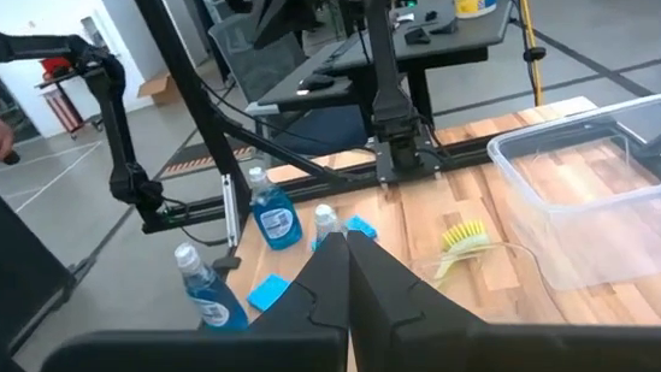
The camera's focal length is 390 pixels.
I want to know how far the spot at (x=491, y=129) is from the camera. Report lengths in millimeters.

872 millimeters

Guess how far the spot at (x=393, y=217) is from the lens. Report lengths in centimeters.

72.3 centimeters

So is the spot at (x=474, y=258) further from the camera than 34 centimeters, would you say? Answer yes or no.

yes

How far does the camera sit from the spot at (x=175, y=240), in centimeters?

251.1 centimeters

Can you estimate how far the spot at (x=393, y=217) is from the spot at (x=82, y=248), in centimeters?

278.0 centimeters

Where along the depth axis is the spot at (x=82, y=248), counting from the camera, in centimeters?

270.6 centimeters

